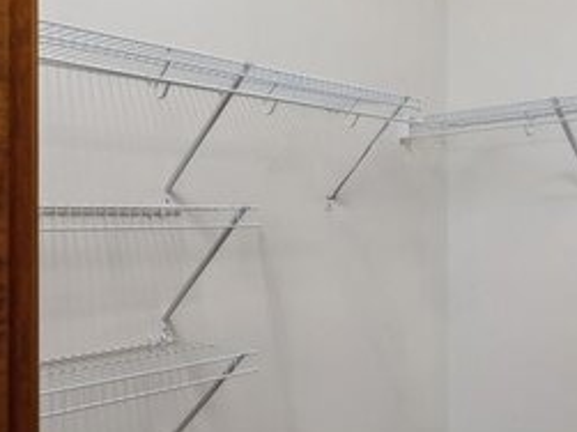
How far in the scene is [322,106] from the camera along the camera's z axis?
2.03 m

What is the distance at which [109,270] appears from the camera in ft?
5.57

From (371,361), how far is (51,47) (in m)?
1.42

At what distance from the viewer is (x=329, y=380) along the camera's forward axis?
2.25 m

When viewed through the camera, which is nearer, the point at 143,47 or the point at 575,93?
the point at 143,47

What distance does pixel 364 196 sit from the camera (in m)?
2.36

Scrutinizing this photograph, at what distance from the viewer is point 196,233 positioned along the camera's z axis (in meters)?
1.89

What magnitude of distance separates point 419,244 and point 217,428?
3.37ft

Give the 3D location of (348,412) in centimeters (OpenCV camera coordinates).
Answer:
(19, 63, 230)

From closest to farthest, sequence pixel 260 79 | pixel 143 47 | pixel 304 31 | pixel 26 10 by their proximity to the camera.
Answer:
pixel 26 10
pixel 143 47
pixel 260 79
pixel 304 31

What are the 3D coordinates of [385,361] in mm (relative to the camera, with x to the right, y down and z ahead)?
(329, 493, 2437)

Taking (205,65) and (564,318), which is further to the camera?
(564,318)

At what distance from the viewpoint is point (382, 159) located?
2430 millimetres

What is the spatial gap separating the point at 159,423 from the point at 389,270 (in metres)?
0.98

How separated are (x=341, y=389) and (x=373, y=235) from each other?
510 millimetres

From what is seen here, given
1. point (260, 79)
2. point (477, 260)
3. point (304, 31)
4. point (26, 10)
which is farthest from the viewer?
point (477, 260)

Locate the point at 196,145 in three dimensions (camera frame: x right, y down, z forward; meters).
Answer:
(-0.22, -0.17, 1.72)

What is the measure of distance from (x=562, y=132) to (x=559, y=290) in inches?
20.8

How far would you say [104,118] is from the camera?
5.54 ft

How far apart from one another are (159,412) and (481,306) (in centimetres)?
130

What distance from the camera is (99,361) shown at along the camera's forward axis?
5.51 ft

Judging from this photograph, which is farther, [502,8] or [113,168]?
[502,8]

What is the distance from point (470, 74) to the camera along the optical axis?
8.60 feet
